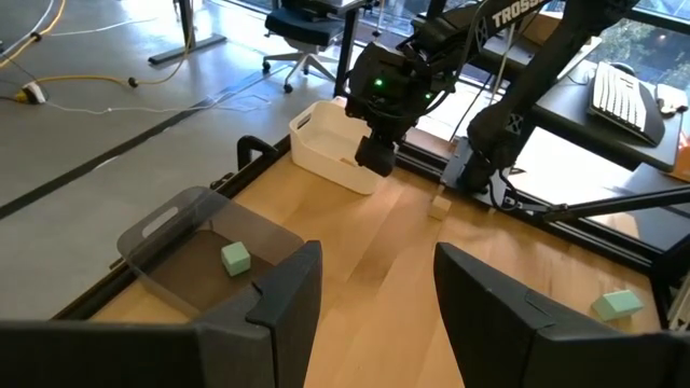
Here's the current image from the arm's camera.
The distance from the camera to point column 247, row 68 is 291.9 cm.
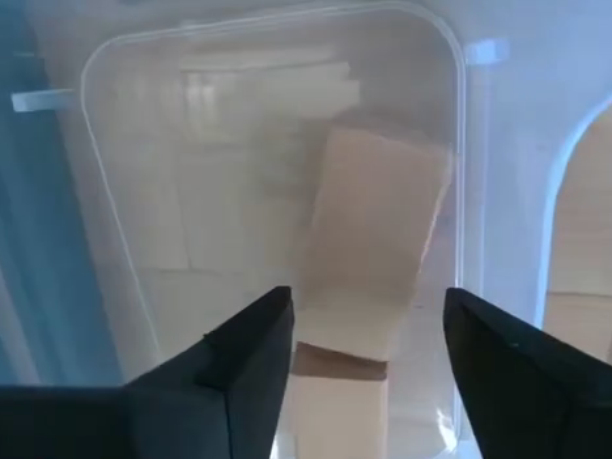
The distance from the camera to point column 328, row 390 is 12.2 cm.
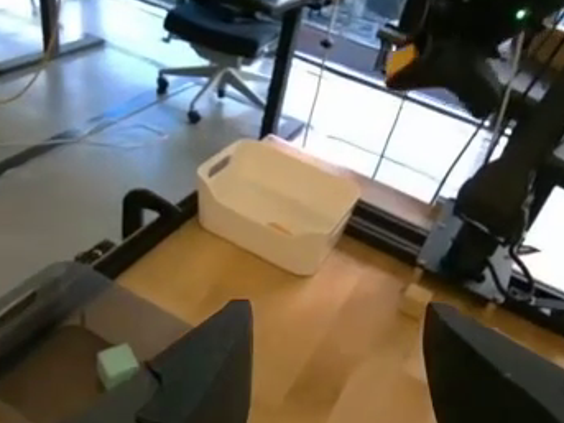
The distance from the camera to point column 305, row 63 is 333.6 cm.
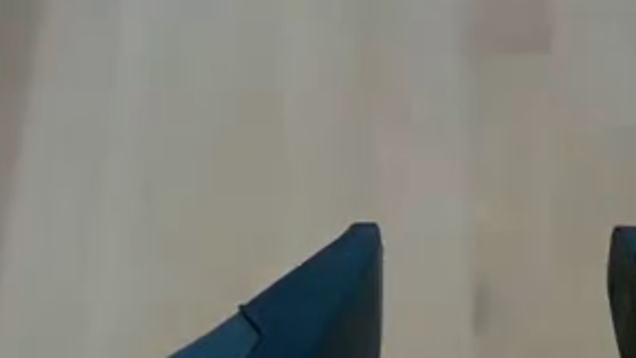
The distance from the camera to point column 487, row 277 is 33.2 cm.
